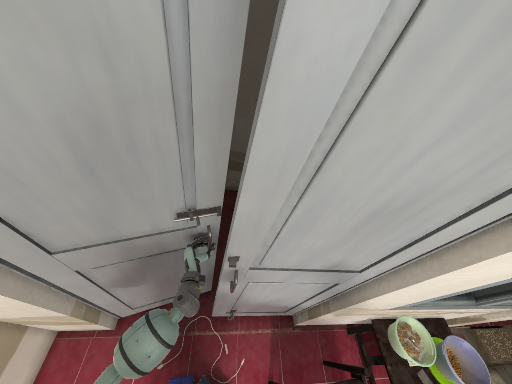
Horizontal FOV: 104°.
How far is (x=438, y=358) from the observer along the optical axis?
1163 millimetres

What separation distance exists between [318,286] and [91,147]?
0.929 meters

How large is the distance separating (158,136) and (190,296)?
1.439 feet

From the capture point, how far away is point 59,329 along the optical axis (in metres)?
1.159

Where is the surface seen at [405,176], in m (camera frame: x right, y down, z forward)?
(0.251, -0.026, 0.336)

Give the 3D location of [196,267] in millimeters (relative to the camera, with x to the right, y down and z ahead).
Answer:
(-192, 244, 645)

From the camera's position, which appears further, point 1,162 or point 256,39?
point 256,39

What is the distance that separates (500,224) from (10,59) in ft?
3.074

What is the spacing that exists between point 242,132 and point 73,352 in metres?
1.780

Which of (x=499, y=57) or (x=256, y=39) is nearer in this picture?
(x=499, y=57)

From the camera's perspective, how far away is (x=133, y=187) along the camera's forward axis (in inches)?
19.10

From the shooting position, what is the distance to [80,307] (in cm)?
91.0

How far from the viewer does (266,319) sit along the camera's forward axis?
4.863ft

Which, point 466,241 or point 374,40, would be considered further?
point 466,241

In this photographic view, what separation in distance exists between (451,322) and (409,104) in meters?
2.196

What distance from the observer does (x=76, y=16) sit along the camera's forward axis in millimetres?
244

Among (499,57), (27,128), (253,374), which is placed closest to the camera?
(499,57)

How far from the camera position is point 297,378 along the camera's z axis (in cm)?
130.8

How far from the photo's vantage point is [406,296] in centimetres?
79.4

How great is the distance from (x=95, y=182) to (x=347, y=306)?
1.088m

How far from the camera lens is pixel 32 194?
0.412 meters

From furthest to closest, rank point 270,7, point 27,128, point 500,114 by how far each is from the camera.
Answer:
point 270,7 → point 27,128 → point 500,114

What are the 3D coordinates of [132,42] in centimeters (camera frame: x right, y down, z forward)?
(-17.3, -20.9, 28.0)
